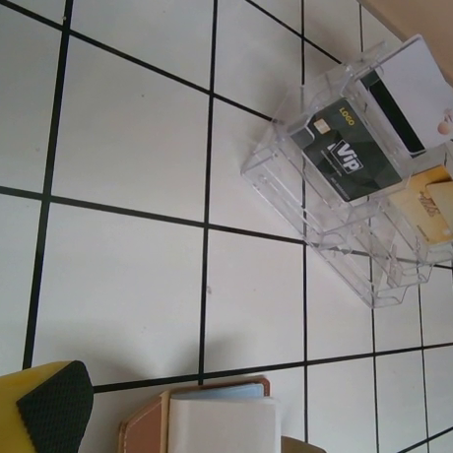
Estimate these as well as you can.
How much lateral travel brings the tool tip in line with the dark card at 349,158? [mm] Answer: 56 millimetres right
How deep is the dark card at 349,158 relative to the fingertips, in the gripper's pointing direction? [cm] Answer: 23 centimetres
